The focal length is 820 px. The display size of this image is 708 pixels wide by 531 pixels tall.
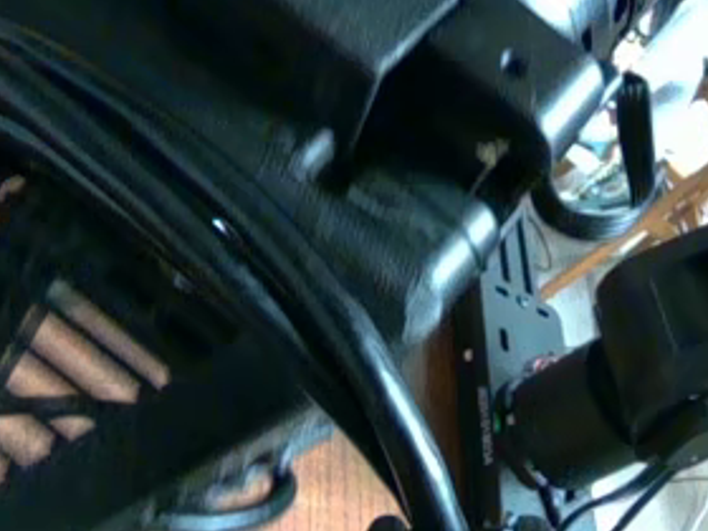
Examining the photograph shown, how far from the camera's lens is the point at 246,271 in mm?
85

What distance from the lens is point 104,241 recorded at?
0.320 feet

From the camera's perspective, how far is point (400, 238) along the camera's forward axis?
0.322ft

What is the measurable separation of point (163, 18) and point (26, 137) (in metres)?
0.022

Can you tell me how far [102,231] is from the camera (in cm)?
9.7

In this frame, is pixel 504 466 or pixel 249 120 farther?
pixel 504 466

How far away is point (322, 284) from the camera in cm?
8.3

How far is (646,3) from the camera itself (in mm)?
160

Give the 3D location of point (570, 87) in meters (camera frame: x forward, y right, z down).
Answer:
(0.096, 0.026, -0.021)

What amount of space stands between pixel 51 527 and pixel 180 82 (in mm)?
50

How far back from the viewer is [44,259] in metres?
0.100

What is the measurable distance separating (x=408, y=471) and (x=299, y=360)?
0.051ft

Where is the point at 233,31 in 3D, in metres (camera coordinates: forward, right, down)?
(0.096, -0.013, -0.027)

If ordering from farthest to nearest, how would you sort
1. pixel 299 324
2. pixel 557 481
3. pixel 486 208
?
1. pixel 557 481
2. pixel 486 208
3. pixel 299 324

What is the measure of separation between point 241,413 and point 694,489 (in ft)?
8.043

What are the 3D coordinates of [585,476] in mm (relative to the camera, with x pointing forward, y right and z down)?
(380, 110, 101)

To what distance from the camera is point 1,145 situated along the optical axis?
94 mm

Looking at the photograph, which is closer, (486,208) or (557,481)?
(486,208)

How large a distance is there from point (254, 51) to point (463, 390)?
0.357 meters

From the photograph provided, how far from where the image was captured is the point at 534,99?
92 millimetres

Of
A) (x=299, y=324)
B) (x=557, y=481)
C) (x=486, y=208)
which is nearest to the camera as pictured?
(x=299, y=324)
